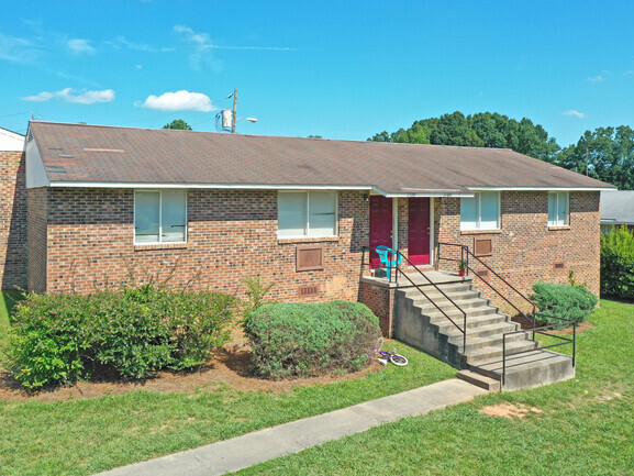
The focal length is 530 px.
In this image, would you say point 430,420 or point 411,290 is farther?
point 411,290

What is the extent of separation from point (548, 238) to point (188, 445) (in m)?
13.3

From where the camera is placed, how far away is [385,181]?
1332cm

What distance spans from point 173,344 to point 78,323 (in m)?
1.58

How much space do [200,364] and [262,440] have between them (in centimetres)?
306

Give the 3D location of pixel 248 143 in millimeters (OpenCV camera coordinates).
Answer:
(-2019, -2803, 15593)

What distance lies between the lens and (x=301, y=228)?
1262cm

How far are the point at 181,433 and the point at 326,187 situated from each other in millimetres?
6848

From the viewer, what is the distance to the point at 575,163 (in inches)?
2616

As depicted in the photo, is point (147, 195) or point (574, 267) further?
point (574, 267)

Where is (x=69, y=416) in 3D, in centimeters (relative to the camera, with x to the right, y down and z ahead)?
(-347, 250, 741)

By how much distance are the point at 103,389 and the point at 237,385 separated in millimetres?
2130

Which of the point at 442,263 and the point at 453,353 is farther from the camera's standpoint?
the point at 442,263

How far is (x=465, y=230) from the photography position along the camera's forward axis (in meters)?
14.8

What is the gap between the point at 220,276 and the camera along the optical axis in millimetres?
11555

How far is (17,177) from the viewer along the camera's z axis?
54.1 ft

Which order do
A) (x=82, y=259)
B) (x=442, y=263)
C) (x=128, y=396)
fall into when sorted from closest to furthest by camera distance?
(x=128, y=396) < (x=82, y=259) < (x=442, y=263)

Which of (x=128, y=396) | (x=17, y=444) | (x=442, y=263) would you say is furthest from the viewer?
(x=442, y=263)

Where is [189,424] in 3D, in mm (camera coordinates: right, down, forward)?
(-1760, 2579, 7267)

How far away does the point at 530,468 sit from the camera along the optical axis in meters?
6.38

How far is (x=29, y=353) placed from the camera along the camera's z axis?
8103mm

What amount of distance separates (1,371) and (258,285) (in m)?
4.83

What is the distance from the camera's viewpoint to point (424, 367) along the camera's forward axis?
33.3 feet
